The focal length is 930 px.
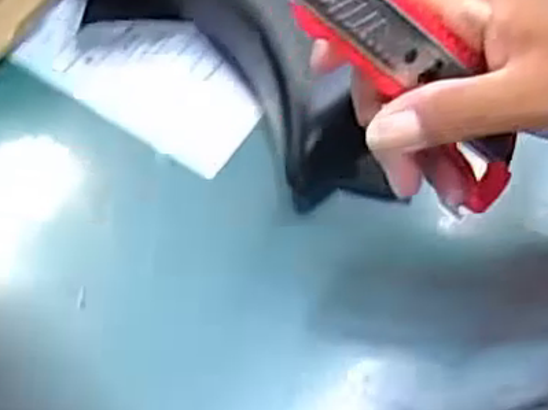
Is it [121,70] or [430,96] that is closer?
[430,96]

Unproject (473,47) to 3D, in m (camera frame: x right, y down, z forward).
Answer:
(0.070, -0.056, 0.328)

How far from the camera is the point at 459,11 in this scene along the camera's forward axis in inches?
12.45

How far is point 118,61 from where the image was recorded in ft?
1.53

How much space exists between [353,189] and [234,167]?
0.06 m

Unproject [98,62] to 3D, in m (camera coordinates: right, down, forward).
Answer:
(-0.089, -0.073, 0.466)

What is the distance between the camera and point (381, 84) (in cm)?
32.3

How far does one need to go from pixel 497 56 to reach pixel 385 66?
42 mm

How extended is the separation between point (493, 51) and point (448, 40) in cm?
1.6

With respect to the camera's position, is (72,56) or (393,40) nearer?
(393,40)

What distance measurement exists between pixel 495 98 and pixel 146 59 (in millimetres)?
211

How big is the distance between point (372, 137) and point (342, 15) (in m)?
0.04

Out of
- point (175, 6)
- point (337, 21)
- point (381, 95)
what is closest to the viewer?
point (337, 21)

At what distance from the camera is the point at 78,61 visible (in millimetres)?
467

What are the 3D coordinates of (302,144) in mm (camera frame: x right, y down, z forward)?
(13, -27, 417)

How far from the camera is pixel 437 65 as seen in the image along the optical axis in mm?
325

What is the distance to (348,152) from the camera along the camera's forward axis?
0.43 meters

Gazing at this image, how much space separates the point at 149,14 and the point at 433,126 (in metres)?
0.20

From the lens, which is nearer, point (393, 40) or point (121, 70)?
point (393, 40)

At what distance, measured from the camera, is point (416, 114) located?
310 mm

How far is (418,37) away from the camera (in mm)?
317

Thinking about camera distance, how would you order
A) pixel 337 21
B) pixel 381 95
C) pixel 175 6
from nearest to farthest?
pixel 337 21 < pixel 381 95 < pixel 175 6
